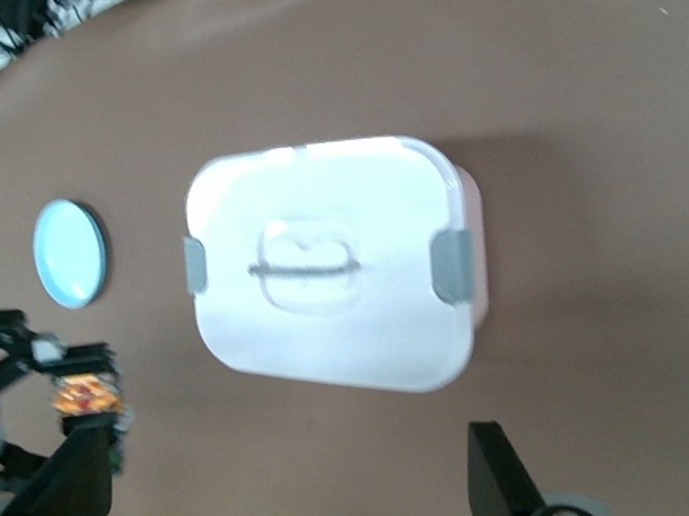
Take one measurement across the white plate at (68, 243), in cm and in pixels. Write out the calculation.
Real size ≈ 18.9 cm
Opposite edges: (70, 200), (70, 307)
Size in the image = 307 − 200 = 107 px
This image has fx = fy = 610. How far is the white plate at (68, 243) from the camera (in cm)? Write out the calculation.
Distance = focal length × real size ÷ size in the image = 610 × 18.9 ÷ 107 = 107.7 cm
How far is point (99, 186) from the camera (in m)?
1.02
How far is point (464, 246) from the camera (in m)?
0.54
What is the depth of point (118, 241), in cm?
100.5
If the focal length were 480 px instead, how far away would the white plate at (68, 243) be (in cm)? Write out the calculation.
Distance = focal length × real size ÷ size in the image = 480 × 18.9 ÷ 107 = 84.8 cm
